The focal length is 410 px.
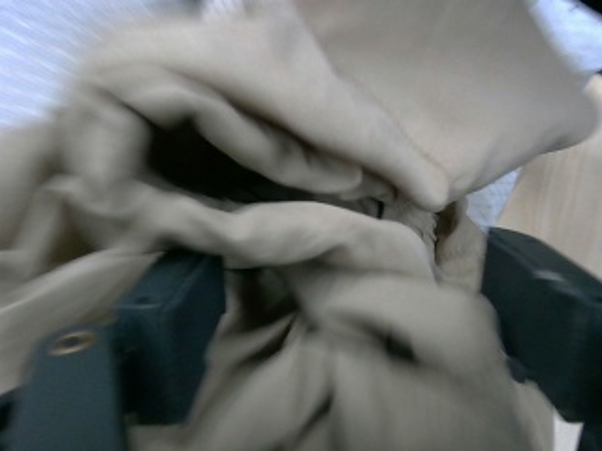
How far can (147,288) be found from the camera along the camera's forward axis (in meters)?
0.07

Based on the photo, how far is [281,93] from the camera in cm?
9.0

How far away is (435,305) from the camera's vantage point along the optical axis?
0.09m

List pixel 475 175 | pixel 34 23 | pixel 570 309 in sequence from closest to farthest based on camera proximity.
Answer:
pixel 570 309 → pixel 475 175 → pixel 34 23

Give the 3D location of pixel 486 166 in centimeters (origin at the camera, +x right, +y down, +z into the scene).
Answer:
(5.4, -1.7, 11.6)

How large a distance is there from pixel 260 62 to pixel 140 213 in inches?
1.64

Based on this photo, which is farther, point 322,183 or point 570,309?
point 322,183

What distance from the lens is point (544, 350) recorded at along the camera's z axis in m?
0.07

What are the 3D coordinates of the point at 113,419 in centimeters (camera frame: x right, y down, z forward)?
(-2.2, 2.3, 5.0)

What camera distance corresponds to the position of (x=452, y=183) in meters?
0.11

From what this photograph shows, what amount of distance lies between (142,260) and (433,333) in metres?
0.07

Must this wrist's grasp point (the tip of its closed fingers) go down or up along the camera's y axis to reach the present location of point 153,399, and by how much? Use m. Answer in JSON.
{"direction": "down", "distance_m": 0.022}

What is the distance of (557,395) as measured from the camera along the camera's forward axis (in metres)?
0.07

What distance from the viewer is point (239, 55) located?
8.9cm

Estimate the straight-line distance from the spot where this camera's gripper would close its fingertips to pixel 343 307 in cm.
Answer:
2.4

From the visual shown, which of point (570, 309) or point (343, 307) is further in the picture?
point (343, 307)

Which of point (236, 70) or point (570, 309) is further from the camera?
point (236, 70)

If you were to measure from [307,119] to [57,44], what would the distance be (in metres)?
0.25

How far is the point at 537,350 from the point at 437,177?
0.156 feet

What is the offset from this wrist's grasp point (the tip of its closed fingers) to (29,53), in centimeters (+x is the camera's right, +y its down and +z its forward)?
(-18.2, -11.3, 14.5)

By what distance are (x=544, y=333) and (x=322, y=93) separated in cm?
6.8

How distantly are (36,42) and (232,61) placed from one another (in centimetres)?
24.2

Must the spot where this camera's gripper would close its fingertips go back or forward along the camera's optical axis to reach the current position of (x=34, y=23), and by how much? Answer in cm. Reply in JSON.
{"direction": "forward", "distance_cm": 15.6}

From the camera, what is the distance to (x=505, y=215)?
0.736 feet

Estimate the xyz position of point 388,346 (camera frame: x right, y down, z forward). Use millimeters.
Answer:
(19, 27, 89)

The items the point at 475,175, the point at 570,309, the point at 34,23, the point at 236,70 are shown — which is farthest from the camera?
the point at 34,23

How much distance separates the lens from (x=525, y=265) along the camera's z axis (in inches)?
3.16
